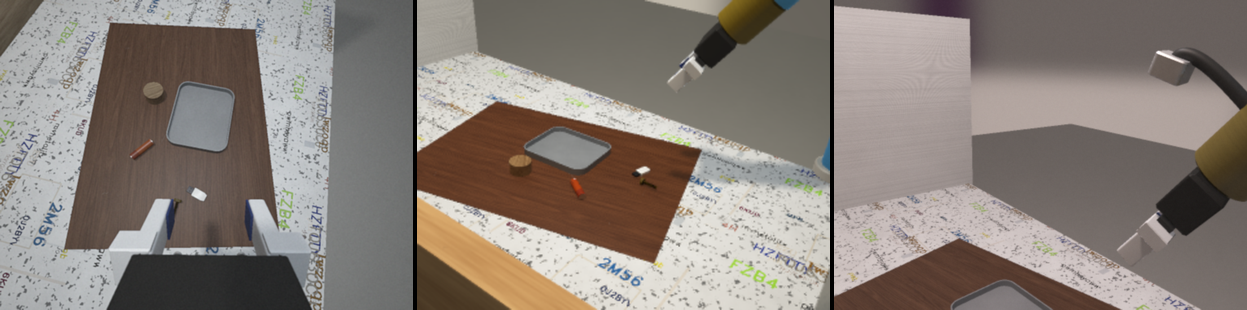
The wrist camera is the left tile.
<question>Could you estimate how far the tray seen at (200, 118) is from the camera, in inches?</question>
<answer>17</answer>
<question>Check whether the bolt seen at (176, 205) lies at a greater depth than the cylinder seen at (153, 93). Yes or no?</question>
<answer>no</answer>
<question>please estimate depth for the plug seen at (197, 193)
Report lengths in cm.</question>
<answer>38</answer>
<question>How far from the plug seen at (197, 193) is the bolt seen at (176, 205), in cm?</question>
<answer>4</answer>
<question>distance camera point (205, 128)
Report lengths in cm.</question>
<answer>43</answer>
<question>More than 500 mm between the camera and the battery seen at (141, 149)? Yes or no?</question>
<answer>no</answer>
